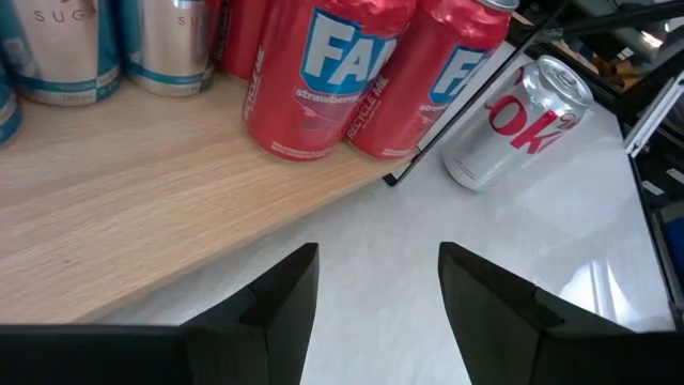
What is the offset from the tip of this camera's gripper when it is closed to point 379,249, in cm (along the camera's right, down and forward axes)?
(1.7, 2.3, 16.4)

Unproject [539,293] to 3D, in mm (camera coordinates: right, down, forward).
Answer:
(40, 20, 70)

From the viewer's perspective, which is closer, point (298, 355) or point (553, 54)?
point (298, 355)

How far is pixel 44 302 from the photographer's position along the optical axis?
0.435 feet

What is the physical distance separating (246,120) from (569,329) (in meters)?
0.194

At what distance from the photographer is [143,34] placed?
179 millimetres

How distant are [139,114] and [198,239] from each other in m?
0.084

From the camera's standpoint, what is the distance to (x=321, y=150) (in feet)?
0.712

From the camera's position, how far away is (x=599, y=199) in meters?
0.452

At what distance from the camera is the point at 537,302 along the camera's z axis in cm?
6.6

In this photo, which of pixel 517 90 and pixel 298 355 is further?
pixel 517 90

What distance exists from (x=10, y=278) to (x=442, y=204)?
29.7cm

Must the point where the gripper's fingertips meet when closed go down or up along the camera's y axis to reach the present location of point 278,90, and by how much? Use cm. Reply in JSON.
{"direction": "up", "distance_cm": 7.3}

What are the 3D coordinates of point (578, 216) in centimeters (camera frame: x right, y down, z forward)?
(28.0, 2.5, 41.1)

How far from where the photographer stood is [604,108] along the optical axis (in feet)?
2.084

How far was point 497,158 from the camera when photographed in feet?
1.012

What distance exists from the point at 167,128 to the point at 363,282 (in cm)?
16.5

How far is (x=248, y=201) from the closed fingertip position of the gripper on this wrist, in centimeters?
11.0

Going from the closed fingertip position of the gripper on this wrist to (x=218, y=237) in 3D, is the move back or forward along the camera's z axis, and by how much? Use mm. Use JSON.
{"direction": "forward", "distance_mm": 68}

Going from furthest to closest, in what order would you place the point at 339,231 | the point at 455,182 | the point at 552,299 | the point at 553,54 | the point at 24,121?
1. the point at 553,54
2. the point at 455,182
3. the point at 339,231
4. the point at 24,121
5. the point at 552,299

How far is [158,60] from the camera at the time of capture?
0.626ft

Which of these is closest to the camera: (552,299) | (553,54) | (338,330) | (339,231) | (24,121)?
(552,299)

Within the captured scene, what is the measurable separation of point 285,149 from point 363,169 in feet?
0.206

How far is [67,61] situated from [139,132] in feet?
0.143

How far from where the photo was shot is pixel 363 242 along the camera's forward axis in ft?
0.889

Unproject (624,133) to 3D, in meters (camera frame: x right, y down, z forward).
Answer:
(0.494, -0.111, 0.606)
